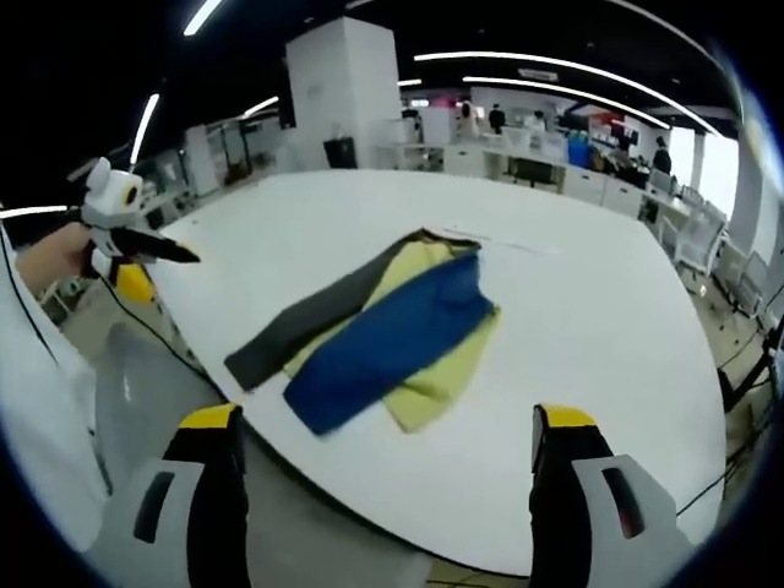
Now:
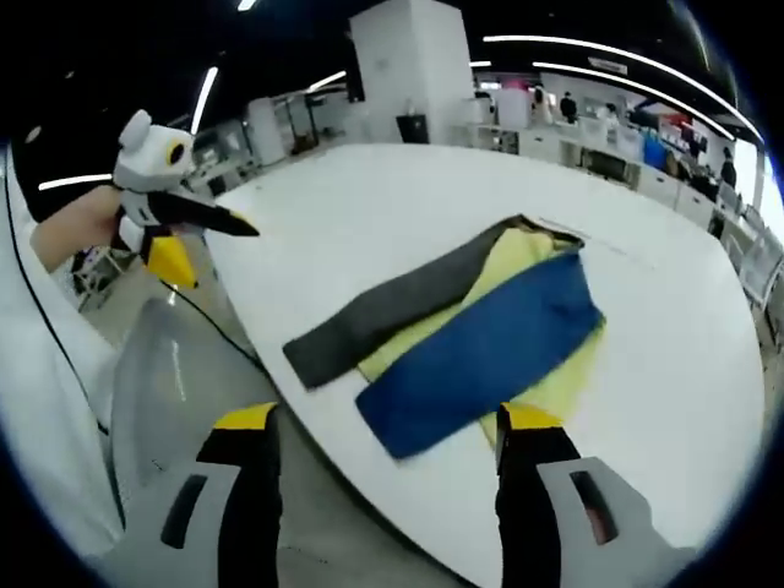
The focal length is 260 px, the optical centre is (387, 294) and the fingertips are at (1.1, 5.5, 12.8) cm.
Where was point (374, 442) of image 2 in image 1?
[299, 424]
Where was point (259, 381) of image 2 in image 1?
[205, 389]
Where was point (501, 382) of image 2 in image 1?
[396, 369]
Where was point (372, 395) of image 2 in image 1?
[295, 388]
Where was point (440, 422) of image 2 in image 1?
[349, 403]
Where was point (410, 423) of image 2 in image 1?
[326, 406]
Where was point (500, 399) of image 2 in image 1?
[398, 382]
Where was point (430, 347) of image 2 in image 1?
[335, 345]
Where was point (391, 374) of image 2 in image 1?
[306, 370]
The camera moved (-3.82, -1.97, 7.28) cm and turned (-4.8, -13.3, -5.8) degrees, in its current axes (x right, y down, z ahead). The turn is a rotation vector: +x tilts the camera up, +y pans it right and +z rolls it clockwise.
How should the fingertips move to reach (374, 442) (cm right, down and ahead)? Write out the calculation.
Same point in image 1: (299, 424)
Lens distortion: noticeable, but triangulation still works here
Corrected for the turn = (299, 424) rotated by (4.8, 13.3, 5.8) degrees = (354, 386)
Shift in y = 386 - 442 = -56 px
Pixels from centre = 386 - 294 = 92 px
Depth = (focal length * move down - pixels from centre * move ahead) / shift = (260 * (-1.97) - 92 * 7.28) / (-56) = (-512.2 - 669.76) / (-56) = -1181.96 / (-56) = 21.1 cm
Right of the camera: about -1.2 cm
Down from the camera: about 13.6 cm
From the fingertips = (right, down, depth) - fingertips = (-1.2, 13.6, 21.1) - (1.1, 5.5, 12.8) = (-2.3, 8.1, 8.3) cm
Would closing now pinch that exact spot? no
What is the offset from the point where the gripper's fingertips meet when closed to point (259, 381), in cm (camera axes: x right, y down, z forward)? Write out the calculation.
Same point in image 1: (205, 389)
Lens distortion: too large to triangulate
Depth by eye: about 29.6 cm
Right of the camera: about -16.7 cm
Down from the camera: about 11.4 cm
From the fingertips = (right, down, depth) - fingertips = (-16.7, 11.4, 29.6) - (1.1, 5.5, 12.8) = (-17.8, 5.9, 16.8) cm
Would closing now pinch that exact spot? no
